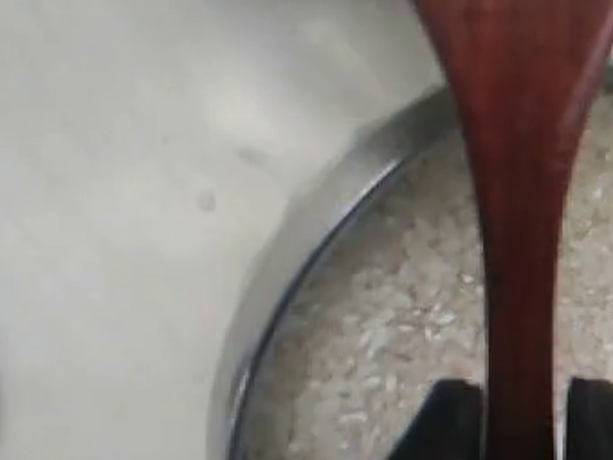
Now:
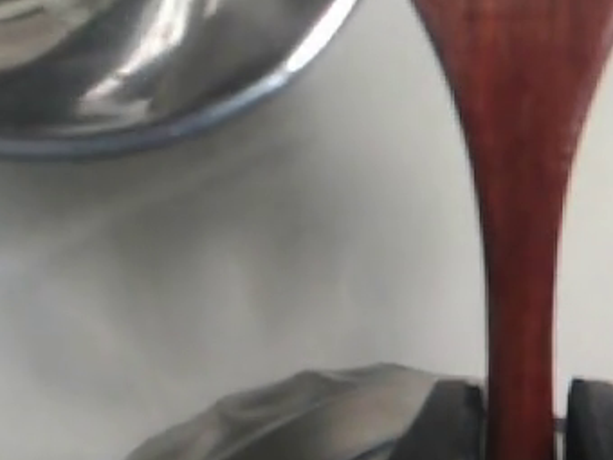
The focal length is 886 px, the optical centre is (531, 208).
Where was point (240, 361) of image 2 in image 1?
hidden
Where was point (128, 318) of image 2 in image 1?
[363, 39]
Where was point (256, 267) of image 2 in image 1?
hidden
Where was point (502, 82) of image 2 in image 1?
moved
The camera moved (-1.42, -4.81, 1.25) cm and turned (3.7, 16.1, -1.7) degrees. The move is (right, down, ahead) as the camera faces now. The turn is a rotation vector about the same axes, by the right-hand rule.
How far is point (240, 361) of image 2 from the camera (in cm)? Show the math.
Match in image 1: hidden, so can't triangulate
Estimated depth ≈ 18.9 cm
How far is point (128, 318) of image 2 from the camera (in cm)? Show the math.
Match in image 1: (363, 39)
Lens distortion: small
With the camera's turn undone = (363, 39) rotated by (-3.7, -16.1, 1.7) degrees = (91, 75)
Parallax in y = 75 - 318 = -243 px
Pixels from centre = 75 - 208 = -133 px
Depth = (focal length × move down - pixels from centre × move ahead) / parallax = (886 × (-4.81) - (-133) × 1.25) / (-243) = (-4261.66 - (-166.25)) / (-243) = -4095.41 / (-243) = 16.9 cm
